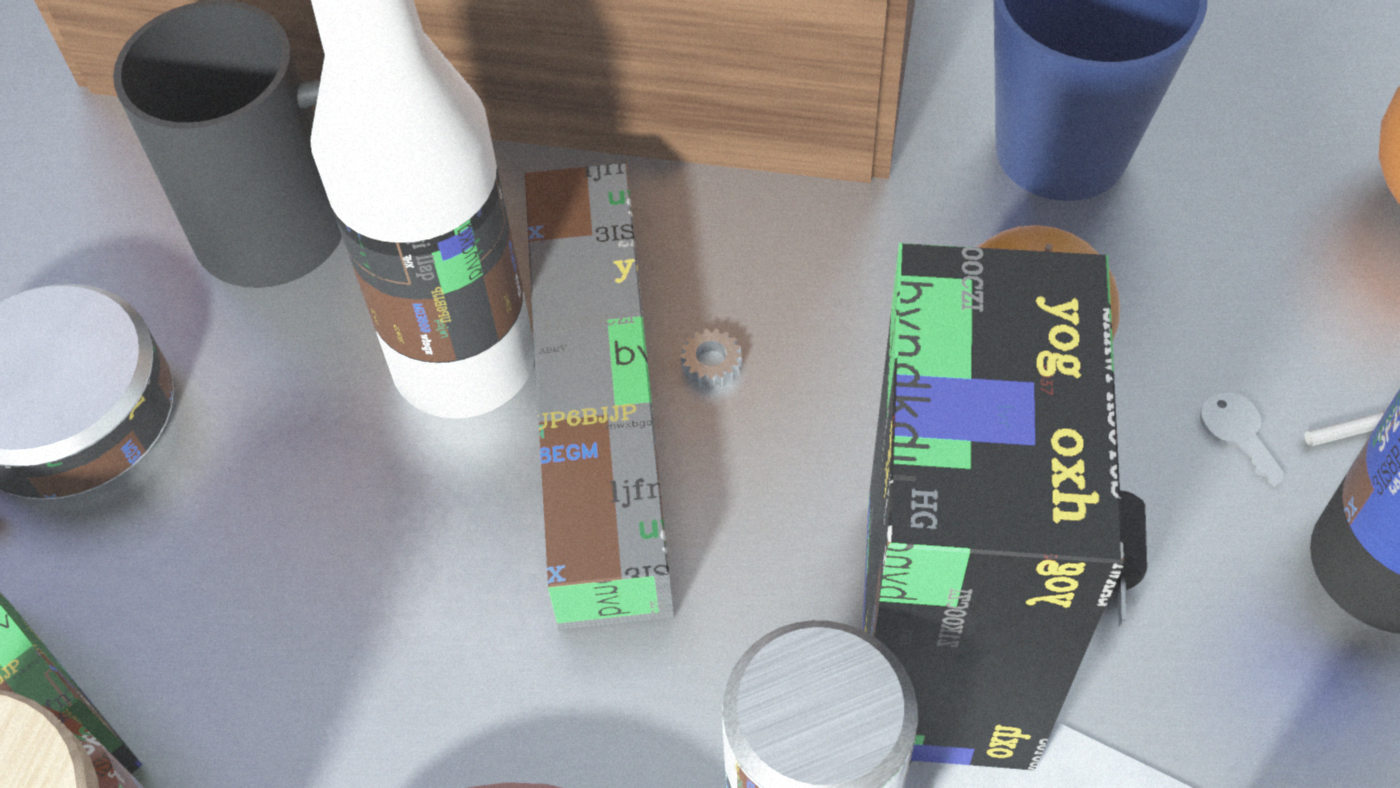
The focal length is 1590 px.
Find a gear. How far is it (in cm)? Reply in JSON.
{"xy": [711, 372], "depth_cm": 64.1}
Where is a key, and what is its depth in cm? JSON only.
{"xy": [1240, 431], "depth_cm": 62.4}
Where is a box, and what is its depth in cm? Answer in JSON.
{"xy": [993, 492], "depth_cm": 43.0}
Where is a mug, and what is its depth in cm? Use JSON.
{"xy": [239, 158], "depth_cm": 61.5}
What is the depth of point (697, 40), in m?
0.646
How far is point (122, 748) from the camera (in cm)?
55.1
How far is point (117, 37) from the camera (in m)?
0.708
